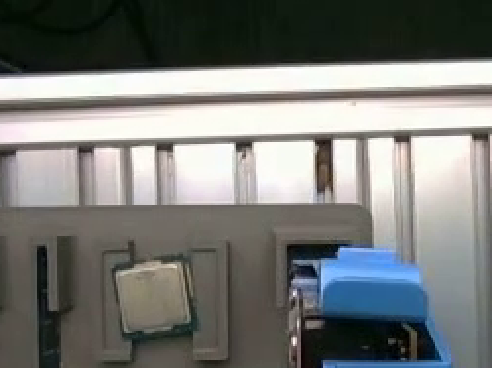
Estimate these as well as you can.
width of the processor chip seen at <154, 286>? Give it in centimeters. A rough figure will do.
4 cm.
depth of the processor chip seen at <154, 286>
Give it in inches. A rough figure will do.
15 in.
